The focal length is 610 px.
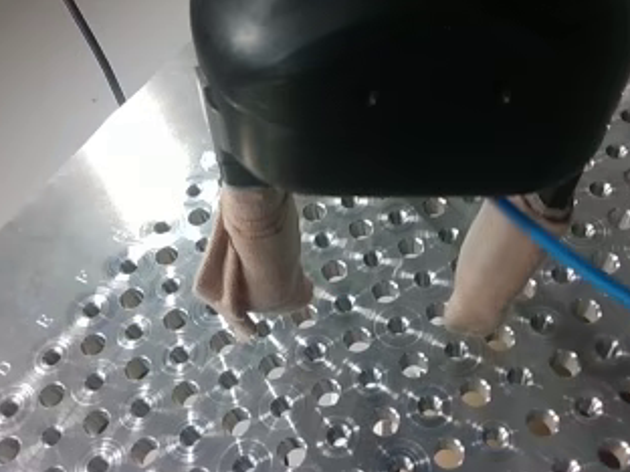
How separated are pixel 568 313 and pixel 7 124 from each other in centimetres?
147.0

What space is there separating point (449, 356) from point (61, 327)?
134mm

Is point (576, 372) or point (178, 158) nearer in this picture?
point (576, 372)

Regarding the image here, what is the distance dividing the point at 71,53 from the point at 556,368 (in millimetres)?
1573

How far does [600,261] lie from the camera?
0.651 ft

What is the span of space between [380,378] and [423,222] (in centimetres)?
6.2

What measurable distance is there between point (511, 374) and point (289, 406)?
6.8 cm

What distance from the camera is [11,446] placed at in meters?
0.20

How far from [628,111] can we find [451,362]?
128 millimetres

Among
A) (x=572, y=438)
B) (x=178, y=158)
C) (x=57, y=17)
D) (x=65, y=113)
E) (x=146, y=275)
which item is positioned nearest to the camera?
(x=572, y=438)

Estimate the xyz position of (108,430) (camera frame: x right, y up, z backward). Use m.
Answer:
(-0.064, -0.060, -0.192)

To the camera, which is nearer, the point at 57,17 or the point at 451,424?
the point at 451,424

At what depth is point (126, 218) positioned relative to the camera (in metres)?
0.24

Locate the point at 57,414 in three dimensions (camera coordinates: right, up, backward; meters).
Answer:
(-0.082, -0.057, -0.199)

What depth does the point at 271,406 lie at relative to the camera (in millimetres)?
188

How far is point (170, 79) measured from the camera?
0.29m

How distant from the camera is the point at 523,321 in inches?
7.49

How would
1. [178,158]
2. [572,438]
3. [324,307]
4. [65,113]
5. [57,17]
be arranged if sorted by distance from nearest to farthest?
[572,438] → [324,307] → [178,158] → [65,113] → [57,17]

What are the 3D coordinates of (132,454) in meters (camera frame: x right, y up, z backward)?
(-0.055, -0.066, -0.186)

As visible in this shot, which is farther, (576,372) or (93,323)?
(93,323)

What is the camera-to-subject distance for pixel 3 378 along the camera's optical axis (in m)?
0.21

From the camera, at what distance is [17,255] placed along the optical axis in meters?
0.24

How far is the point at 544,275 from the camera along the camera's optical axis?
19.9 cm
